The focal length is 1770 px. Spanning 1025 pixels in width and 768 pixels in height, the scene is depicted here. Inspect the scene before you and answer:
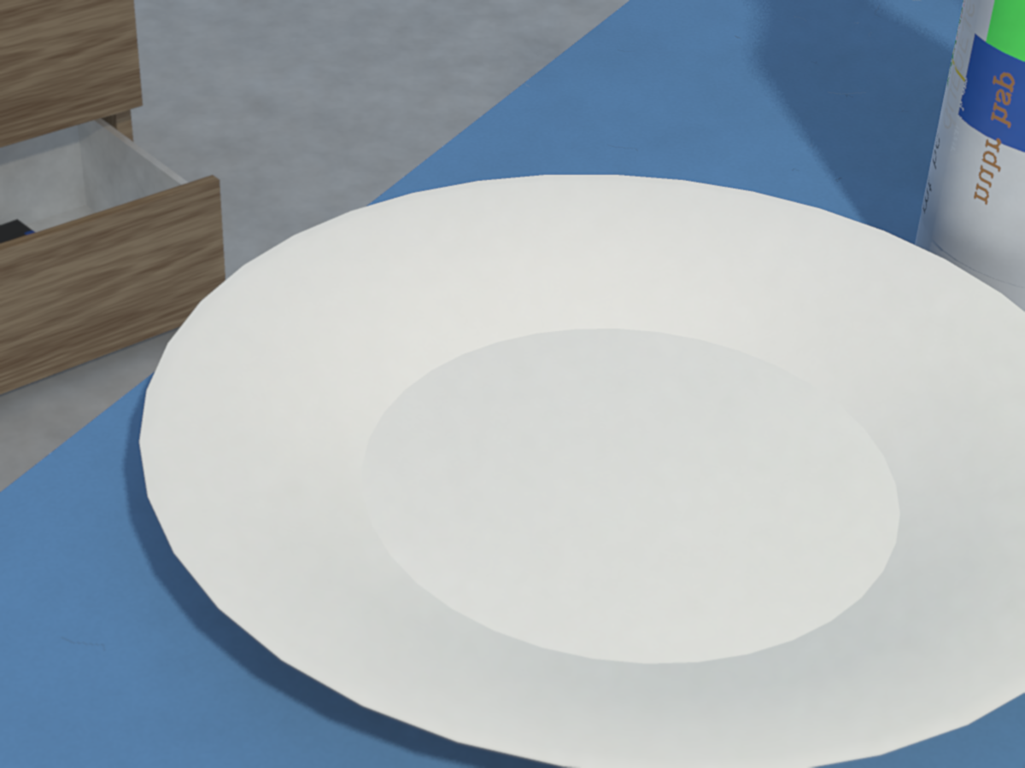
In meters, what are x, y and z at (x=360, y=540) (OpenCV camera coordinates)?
(-0.025, 0.026, 0.287)

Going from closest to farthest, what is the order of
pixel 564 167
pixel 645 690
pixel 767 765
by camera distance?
pixel 767 765 < pixel 645 690 < pixel 564 167

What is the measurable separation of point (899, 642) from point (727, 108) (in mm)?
202

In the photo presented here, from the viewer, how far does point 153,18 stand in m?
2.399

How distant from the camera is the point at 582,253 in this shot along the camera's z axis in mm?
354

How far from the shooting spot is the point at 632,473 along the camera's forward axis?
1.012ft

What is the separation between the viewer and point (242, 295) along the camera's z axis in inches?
12.77

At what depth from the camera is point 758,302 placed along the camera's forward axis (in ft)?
1.137

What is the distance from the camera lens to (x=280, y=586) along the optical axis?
26.4 centimetres

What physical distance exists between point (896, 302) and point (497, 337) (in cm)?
7.7

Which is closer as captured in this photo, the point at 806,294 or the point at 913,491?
the point at 913,491

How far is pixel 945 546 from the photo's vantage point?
290 millimetres

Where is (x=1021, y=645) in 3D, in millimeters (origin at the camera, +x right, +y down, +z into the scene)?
(74, 38, 257)

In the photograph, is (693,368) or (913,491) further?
(693,368)

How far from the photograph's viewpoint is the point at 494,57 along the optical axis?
2.343m

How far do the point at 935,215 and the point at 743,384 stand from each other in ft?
0.193

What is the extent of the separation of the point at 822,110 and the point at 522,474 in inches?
6.83

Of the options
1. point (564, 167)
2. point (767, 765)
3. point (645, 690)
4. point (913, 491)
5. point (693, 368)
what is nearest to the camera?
point (767, 765)

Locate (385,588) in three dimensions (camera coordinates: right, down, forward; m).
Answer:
(-0.020, 0.032, 0.276)

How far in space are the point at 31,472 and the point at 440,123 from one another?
190.2 cm

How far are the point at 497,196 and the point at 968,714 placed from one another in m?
0.158

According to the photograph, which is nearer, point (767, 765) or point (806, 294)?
point (767, 765)

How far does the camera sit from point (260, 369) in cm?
31.3
